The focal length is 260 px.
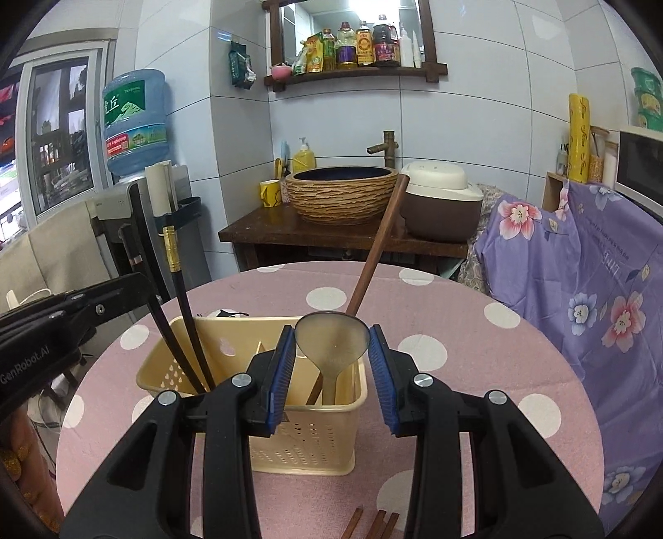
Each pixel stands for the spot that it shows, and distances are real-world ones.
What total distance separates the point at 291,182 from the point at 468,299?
0.589 m

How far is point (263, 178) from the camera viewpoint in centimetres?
105.1

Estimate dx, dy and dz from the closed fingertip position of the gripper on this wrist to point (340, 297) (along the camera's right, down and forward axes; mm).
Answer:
(14, 16, 316)

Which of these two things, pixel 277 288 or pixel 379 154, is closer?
pixel 277 288

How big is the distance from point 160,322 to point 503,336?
0.426 meters

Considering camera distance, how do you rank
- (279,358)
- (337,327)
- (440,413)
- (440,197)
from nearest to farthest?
(440,413) < (279,358) < (337,327) < (440,197)

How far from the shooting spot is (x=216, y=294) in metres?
0.470

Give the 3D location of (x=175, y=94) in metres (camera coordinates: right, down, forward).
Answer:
(-0.589, -0.649, 0.651)

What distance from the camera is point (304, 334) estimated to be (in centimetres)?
12.0

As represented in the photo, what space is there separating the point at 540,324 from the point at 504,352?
0.377m

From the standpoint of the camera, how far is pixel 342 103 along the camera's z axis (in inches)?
35.89

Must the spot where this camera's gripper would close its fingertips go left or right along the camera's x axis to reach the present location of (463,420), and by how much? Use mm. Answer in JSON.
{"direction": "right", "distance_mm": 40}

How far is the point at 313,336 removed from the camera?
0.120 m

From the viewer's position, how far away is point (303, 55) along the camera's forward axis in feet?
2.496

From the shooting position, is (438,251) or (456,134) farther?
(456,134)

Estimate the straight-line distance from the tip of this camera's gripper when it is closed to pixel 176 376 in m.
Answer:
0.132

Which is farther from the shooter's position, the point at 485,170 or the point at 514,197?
the point at 485,170

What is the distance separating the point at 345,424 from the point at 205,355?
128mm

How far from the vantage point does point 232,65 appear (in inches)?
26.00

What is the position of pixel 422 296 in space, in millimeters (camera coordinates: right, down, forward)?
(161, 51, 430)

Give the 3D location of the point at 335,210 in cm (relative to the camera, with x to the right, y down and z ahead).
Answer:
(0.9, -16.3, 71.4)

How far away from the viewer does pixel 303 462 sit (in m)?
0.167

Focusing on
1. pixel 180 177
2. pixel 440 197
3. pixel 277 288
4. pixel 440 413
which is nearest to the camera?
pixel 440 413

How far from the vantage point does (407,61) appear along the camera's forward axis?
2.255 ft

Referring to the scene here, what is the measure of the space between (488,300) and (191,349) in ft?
1.493

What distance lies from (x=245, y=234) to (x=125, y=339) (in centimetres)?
51.0

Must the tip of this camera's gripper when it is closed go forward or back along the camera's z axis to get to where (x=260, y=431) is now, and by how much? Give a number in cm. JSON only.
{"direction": "back", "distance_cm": 6.5}
